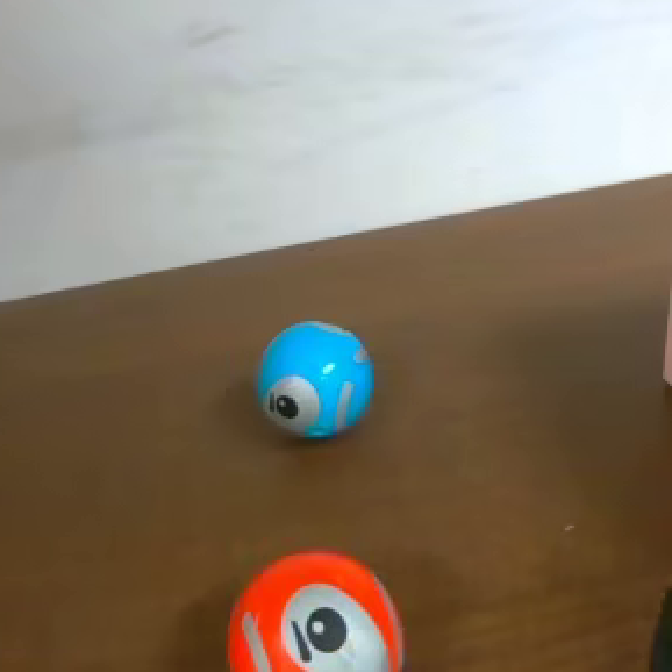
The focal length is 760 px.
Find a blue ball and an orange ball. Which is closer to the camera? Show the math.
Blue ball: at (315, 380), depth: about 36.5 cm
Orange ball: at (315, 642), depth: about 22.6 cm
Comparison: 22.6 < 36.5
Closer: orange ball
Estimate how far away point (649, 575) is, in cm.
28.6
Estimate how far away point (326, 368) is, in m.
0.37
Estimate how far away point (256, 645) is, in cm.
23.3
